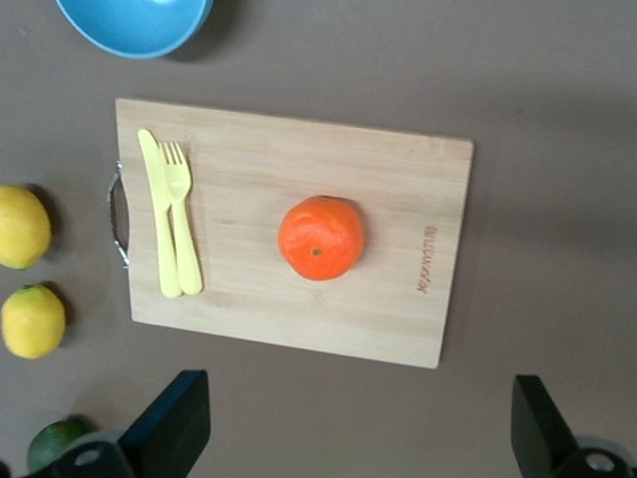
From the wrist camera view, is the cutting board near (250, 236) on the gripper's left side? Yes.
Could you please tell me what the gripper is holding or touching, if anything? Nothing, it's empty
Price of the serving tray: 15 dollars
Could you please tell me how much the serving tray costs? The serving tray costs 15 dollars.
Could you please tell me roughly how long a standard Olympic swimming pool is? A standard Olympic swimming pool is 50 meters long.
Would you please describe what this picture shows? A top-down view of a gray surface with a wooden board holding a yellow knife, a yellow fork and an orange-red fruit, with two yellow lemons, a dark green fruit and a blue bowl around it.
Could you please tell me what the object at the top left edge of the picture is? A blue bowl
